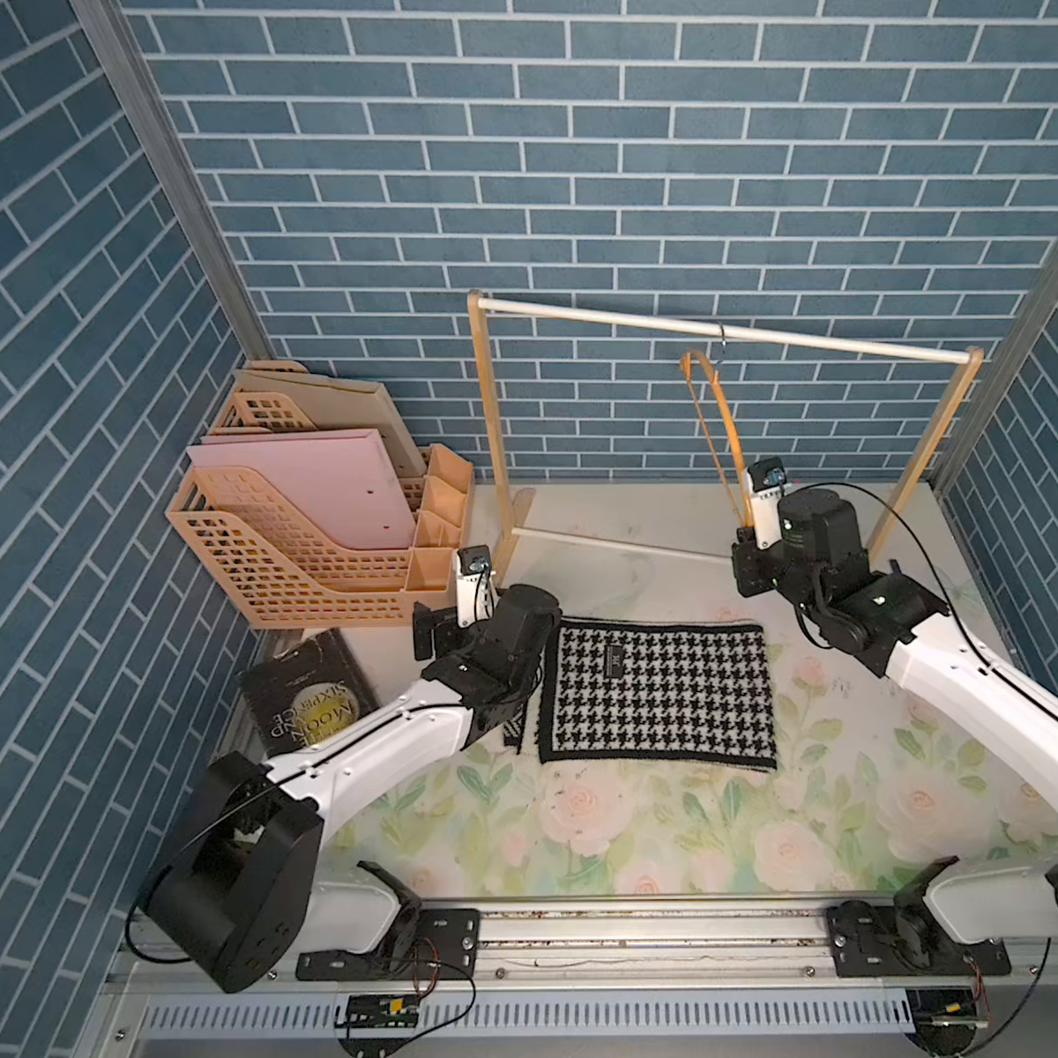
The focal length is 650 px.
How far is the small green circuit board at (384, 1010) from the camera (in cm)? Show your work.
Endpoints: (348, 1010), (420, 1010)
True size ≈ 8.2 cm
Size in the image = 420 − 348 = 72 px
Depth = focal length × true size / size in the image = 650 × 8.2 / 72 = 74.0 cm
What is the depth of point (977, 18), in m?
0.723
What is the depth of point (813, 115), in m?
0.793
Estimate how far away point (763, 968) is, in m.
0.747
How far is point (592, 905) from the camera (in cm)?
79.5
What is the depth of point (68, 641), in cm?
67.7
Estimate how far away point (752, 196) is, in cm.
86.7
